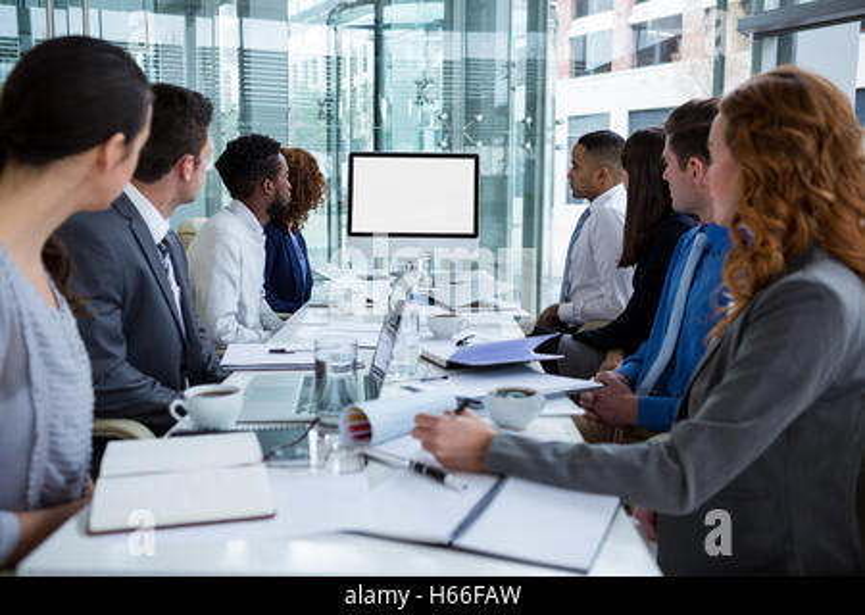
- farther of point (754, 97) and the water bottle seen at (408, 339): The water bottle seen at (408, 339)
- the open notebook seen at (489, 516) camera depth: 1.99 m
- point (29, 150) z distance from camera: 2.03 m
- point (767, 221) range from camera: 2.17 m
- point (769, 175) depth estimate: 2.18 m
